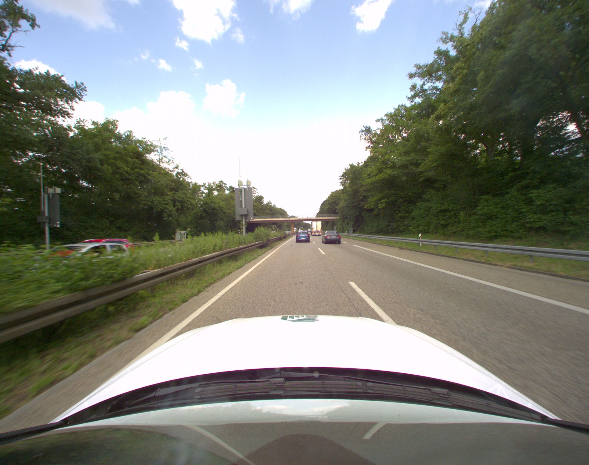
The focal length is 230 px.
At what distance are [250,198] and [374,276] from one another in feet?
38.4

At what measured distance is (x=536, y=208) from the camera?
11564 millimetres

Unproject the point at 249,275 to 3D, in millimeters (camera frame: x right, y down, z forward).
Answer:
(-1537, 1447, 7727)

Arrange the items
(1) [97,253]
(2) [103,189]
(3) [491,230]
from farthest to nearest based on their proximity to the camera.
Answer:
(2) [103,189] > (3) [491,230] > (1) [97,253]

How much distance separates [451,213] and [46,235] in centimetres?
3088

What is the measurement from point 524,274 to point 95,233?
30927 millimetres

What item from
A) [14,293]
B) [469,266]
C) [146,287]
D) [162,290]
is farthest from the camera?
[469,266]

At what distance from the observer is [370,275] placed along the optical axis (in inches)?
297

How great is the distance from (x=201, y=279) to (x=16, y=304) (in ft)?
14.7

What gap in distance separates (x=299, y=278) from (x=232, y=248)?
5.09 m

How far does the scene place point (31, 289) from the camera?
8.60 feet

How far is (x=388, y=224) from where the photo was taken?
29.8m

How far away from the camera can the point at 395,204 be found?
27142 mm

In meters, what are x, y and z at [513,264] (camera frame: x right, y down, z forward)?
(8.56, 1.22, 8.81)

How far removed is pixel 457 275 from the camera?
24.4ft

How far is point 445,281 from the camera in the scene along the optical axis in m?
6.49

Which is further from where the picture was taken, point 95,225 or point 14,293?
point 95,225

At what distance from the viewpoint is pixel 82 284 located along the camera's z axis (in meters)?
3.14

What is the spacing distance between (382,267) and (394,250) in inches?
319

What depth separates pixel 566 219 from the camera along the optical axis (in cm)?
1075

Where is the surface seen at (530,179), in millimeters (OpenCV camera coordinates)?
(13942, -3127, 13231)

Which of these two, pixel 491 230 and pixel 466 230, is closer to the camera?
pixel 491 230

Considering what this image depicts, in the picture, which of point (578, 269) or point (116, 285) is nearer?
point (116, 285)
